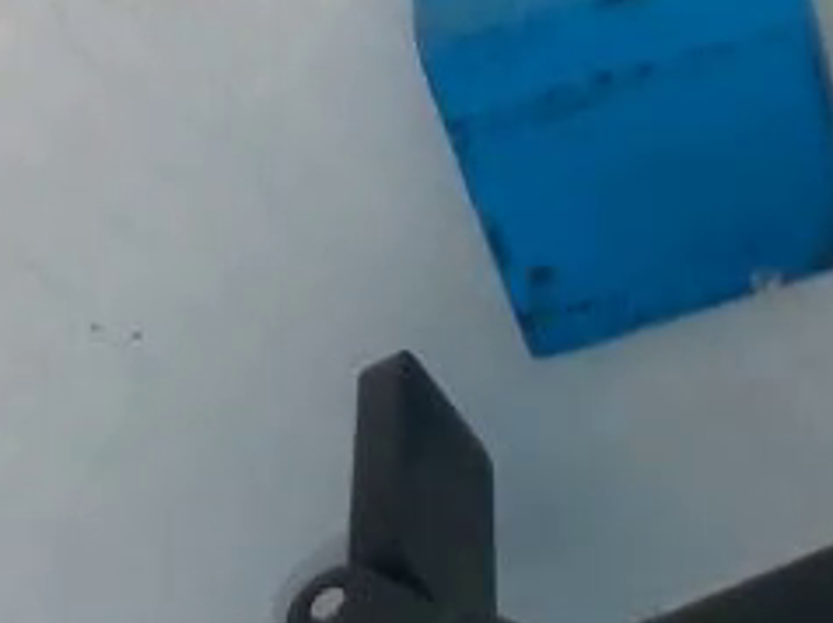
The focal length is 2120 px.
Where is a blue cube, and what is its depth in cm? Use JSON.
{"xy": [617, 8], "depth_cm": 26.4}
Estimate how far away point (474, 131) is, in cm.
27.2
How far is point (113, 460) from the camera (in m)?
0.357
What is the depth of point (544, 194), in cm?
27.8
